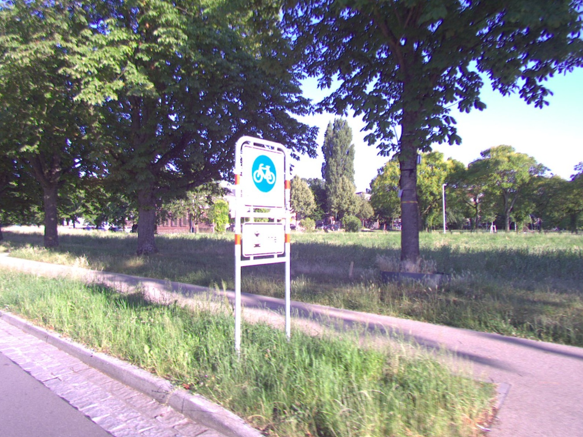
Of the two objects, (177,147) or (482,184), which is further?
(482,184)

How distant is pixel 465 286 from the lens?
7.65 meters

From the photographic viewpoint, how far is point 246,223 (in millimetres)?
76647

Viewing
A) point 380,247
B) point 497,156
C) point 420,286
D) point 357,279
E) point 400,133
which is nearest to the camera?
point 420,286

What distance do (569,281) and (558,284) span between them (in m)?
0.40

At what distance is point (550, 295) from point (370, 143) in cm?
412

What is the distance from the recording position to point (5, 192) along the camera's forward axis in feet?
88.7

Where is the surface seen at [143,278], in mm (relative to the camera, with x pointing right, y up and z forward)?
(-4066, -1595, 10456)

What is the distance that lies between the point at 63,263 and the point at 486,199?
41.4 meters

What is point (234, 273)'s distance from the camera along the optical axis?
407 inches

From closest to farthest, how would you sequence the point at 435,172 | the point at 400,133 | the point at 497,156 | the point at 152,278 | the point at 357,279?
the point at 400,133
the point at 357,279
the point at 152,278
the point at 497,156
the point at 435,172

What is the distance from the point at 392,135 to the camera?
25.3 feet

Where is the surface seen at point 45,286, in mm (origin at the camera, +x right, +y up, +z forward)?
(-5732, -1541, 8738)

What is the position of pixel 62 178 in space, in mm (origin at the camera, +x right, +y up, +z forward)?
(-12577, 2157, 20672)

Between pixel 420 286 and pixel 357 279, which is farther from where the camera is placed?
pixel 357 279

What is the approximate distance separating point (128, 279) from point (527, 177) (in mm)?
33164

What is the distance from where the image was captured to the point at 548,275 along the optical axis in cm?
941

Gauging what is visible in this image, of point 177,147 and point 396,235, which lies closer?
point 177,147

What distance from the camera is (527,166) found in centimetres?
3362

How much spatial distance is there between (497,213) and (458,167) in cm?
741

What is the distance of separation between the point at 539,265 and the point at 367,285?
6211 mm

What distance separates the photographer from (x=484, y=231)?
105 ft

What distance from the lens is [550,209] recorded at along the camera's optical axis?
40.3 metres
